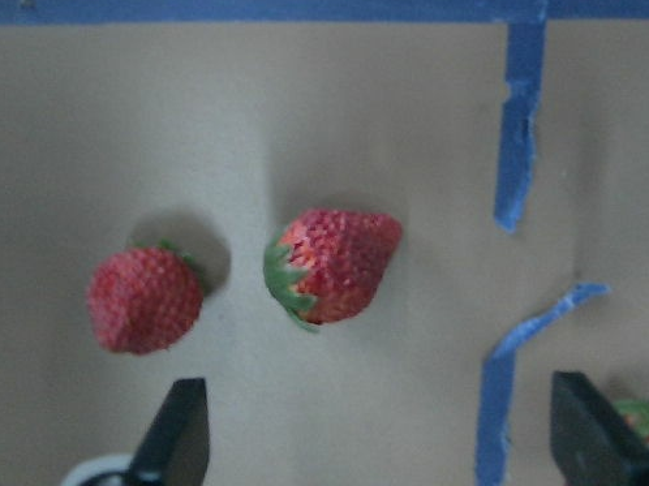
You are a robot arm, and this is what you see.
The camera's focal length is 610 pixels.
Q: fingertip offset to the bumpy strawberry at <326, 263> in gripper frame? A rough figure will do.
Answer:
1 cm left; 4 cm up; 0 cm back
